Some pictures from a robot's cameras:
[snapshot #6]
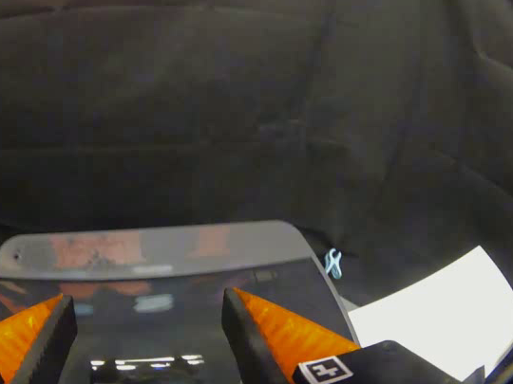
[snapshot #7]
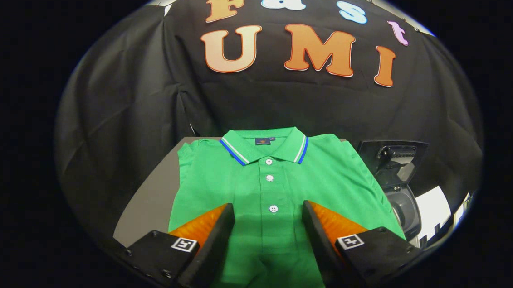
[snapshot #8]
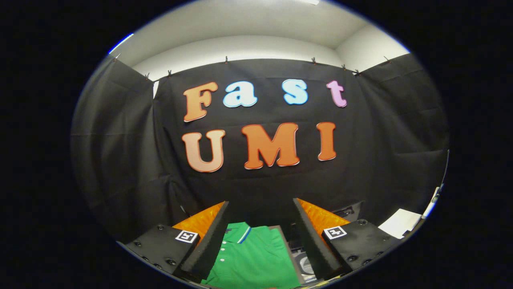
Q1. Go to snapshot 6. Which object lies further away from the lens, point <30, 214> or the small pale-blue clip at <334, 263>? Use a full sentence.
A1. In terms of distance to the camera, between point <30, 214> and the small pale-blue clip at <334, 263> the larger belongs to the small pale-blue clip at <334, 263>.

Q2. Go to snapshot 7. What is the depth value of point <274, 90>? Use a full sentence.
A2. Looking through the camera, point <274, 90> is about 78.1 cm away.

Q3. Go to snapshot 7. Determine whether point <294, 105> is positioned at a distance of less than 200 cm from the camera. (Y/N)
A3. Y

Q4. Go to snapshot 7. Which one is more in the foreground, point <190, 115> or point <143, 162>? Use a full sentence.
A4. Comparing point <190, 115> and point <143, 162>, the smaller distance from the camera belongs to point <143, 162>.

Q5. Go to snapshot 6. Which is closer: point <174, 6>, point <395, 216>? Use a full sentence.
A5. Weighing point <174, 6> against point <395, 216> for camera distance, the nearer is point <174, 6>.

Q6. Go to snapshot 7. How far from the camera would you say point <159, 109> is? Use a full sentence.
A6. The camera is separated from point <159, 109> by 75.8 cm.

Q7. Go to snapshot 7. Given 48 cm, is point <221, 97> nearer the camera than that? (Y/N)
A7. N

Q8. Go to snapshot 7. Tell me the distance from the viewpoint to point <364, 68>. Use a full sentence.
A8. Seen from the camera, point <364, 68> lies at a depth of 57.3 cm.

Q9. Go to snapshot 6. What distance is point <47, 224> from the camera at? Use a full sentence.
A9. Point <47, 224> lies at roughly 85.8 cm from the camera.

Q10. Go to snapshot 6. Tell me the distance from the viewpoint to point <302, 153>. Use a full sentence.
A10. Relative to the camera, point <302, 153> sits at a depth of 94.8 cm.

